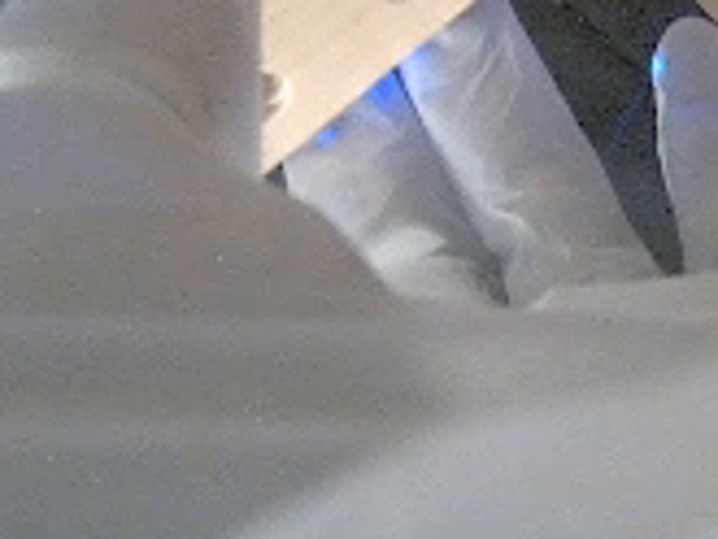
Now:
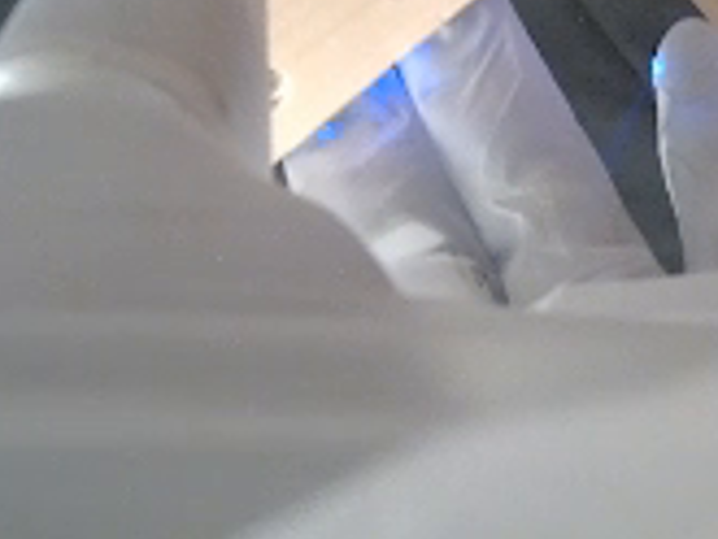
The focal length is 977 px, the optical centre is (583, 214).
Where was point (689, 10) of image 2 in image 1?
out of view
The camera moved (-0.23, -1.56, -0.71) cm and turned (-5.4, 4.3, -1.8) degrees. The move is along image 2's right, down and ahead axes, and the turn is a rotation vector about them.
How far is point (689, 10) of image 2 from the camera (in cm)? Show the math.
In image 1: out of view, so can't triangulate
Estimated depth ≈ 56.9 cm
